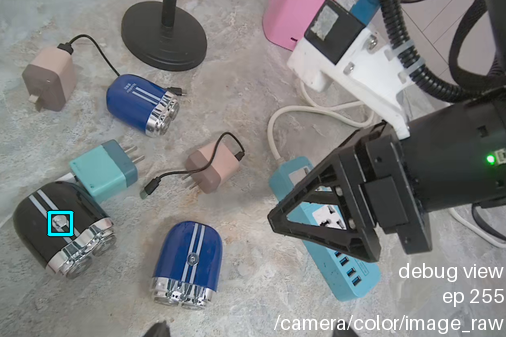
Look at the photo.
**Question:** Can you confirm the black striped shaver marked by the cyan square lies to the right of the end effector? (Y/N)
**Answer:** N

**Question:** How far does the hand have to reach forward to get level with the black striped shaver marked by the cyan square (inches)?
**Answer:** 4.5 inches

